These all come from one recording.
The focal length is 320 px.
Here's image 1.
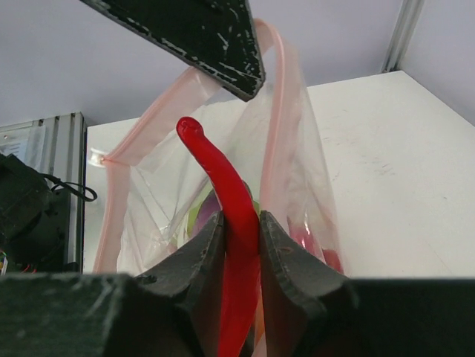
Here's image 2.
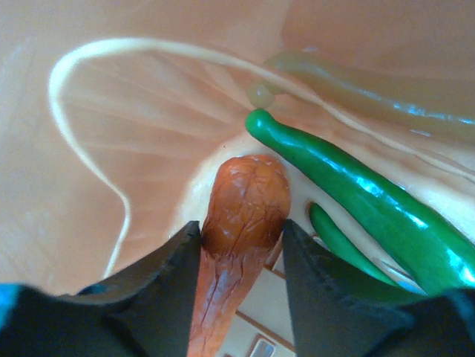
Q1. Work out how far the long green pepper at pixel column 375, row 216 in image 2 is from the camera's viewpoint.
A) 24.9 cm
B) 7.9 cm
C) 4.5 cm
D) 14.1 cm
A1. D) 14.1 cm

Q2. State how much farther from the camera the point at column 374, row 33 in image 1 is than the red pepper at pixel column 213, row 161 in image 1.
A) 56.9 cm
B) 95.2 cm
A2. A) 56.9 cm

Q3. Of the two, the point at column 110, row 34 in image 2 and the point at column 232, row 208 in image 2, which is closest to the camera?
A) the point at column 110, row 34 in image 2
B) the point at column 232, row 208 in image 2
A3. B) the point at column 232, row 208 in image 2

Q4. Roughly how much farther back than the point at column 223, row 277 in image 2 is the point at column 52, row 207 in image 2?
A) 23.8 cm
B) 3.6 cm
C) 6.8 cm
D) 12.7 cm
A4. D) 12.7 cm

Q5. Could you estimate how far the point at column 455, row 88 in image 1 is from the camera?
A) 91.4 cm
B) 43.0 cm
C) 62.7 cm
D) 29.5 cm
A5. C) 62.7 cm

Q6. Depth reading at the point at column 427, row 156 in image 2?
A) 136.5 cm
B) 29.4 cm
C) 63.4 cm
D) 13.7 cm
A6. D) 13.7 cm

